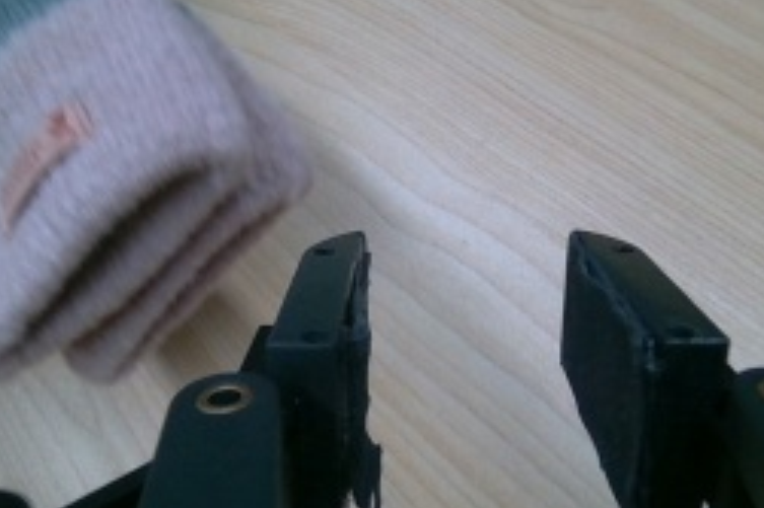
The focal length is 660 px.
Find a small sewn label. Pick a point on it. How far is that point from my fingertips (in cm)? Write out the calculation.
Where the fingertips would meet: pixel (465, 278), depth: about 11.2 cm
Small sewn label: pixel (65, 126), depth: about 13.1 cm
Ahead = object depth - fingertip depth = 13.1 - 11.2 = 1.9 cm
Right of the fingertips: about -7.8 cm
Down from the fingertips: about -2.9 cm
Straight-line distance = sqrt(ahead^2 + right^2 + down^2) = sqrt(1.9^2 + (-7.8)^2 + (-2.9)^2) = 8.5 cm
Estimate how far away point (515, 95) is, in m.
0.24
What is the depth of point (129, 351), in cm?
16.1
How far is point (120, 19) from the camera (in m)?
0.14
